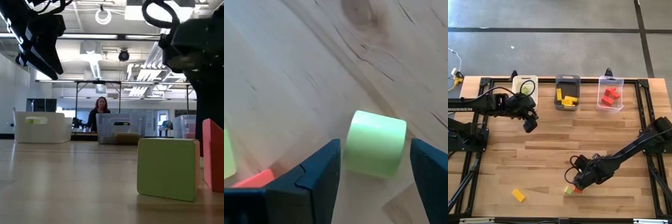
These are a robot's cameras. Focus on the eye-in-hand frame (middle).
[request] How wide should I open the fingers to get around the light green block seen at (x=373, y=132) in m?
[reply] 0.029
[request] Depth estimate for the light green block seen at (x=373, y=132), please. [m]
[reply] 0.105
